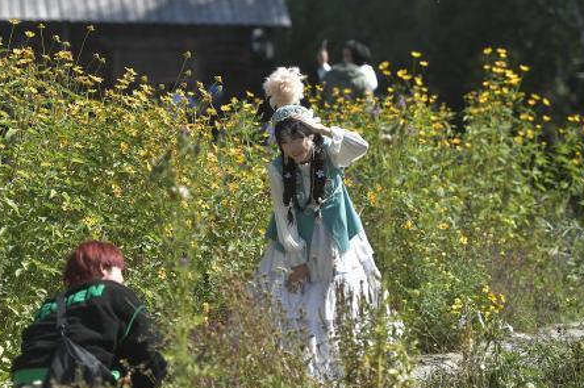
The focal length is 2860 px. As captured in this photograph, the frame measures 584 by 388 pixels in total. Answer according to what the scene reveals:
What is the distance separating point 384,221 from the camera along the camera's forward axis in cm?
1347

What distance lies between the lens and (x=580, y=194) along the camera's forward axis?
18.9 metres

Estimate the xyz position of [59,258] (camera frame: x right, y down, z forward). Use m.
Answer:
(-1.05, 0.29, 12.88)

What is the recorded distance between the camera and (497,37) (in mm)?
52554

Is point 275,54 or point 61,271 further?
point 275,54

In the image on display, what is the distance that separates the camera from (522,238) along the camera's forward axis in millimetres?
18018

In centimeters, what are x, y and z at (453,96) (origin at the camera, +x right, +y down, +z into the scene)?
(312, -189, 5551)

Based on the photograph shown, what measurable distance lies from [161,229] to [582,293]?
500 cm

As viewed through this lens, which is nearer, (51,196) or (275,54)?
(51,196)

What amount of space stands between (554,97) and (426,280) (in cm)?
3776

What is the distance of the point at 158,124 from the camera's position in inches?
534

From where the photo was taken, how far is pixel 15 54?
1317 centimetres

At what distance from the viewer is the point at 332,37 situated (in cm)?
6083

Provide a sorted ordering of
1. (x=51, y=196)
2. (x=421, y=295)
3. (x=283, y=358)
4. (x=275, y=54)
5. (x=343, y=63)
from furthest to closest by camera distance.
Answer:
(x=275, y=54), (x=343, y=63), (x=421, y=295), (x=51, y=196), (x=283, y=358)

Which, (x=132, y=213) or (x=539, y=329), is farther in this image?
(x=539, y=329)

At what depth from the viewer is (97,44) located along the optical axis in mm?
42347

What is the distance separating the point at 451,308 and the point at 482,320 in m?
1.65

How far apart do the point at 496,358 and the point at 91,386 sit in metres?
3.20

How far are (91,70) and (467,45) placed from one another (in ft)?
39.6

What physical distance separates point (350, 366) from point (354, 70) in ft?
41.4

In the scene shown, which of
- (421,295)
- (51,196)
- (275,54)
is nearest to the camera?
(51,196)

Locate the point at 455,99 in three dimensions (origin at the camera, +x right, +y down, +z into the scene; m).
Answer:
(3.19, -1.85, 55.80)

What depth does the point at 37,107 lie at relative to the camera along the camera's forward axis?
13222 millimetres
